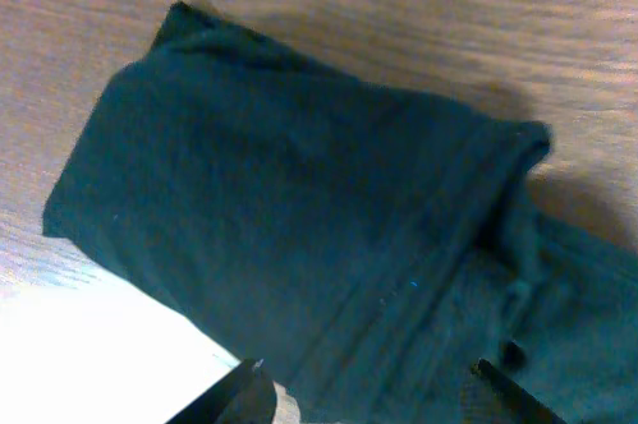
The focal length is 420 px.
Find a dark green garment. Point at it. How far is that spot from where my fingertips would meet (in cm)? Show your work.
Where the fingertips would meet: pixel (363, 380), depth ≈ 9.5 cm
Dark green garment: pixel (295, 196), depth ≈ 15.5 cm
Forward = object depth − fingertip depth = 15.5 − 9.5 = 6.0 cm
Right of the fingertips ≈ -2.5 cm
Down from the fingertips ≈ -4.7 cm
Straight-line distance = √(forward² + right² + down²) = √(6.0² + (-2.5)² + (-4.7)²) = 8.0 cm
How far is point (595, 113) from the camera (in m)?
0.15
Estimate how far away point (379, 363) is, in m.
0.14
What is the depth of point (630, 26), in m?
0.15
